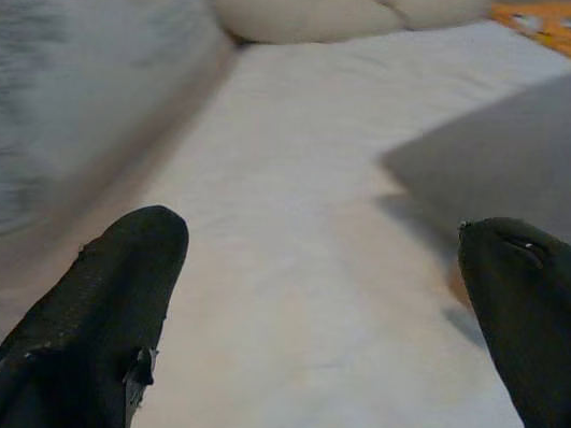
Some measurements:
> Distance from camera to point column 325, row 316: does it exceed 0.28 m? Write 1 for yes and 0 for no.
1
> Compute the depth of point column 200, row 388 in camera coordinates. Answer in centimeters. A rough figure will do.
That's 35 cm.
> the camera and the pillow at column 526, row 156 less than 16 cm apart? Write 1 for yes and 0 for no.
0
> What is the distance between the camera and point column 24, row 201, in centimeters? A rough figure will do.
I'd estimate 42 cm.
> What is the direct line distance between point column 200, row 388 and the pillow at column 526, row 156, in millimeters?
Straight line: 309 mm.
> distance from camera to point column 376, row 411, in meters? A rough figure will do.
Close to 0.32 m.
